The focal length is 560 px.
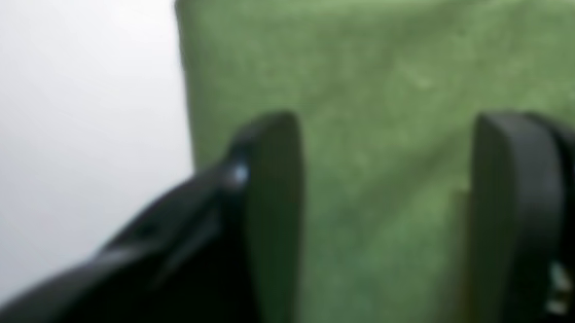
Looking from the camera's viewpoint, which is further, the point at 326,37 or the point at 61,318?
the point at 326,37

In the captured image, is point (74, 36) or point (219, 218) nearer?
point (219, 218)

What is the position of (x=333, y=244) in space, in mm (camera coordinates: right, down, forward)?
(10, 18, 122)

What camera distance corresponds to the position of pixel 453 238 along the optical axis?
0.398 feet

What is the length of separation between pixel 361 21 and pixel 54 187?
0.081m

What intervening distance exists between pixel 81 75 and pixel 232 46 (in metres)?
0.037

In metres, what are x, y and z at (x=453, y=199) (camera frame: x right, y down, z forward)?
(0.038, 0.009, 0.124)

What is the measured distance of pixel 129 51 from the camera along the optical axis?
0.482ft

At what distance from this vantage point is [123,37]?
147 mm

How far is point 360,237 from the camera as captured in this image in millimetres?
122

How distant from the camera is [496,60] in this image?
0.132m

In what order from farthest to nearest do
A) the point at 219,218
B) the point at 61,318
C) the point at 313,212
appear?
the point at 313,212, the point at 219,218, the point at 61,318

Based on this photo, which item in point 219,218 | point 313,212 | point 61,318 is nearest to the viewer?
point 61,318

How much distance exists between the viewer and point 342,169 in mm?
127

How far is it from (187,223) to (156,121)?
64 millimetres

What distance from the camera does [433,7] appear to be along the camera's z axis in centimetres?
13.5

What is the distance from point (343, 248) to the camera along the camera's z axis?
0.397ft

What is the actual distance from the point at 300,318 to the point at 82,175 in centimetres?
6.2

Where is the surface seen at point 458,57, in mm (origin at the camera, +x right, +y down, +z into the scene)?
(42, -26, 133)

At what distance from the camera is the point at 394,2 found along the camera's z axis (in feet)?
0.445

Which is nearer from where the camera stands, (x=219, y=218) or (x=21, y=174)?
(x=219, y=218)

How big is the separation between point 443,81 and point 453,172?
0.074 ft

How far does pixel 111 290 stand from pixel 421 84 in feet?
0.288
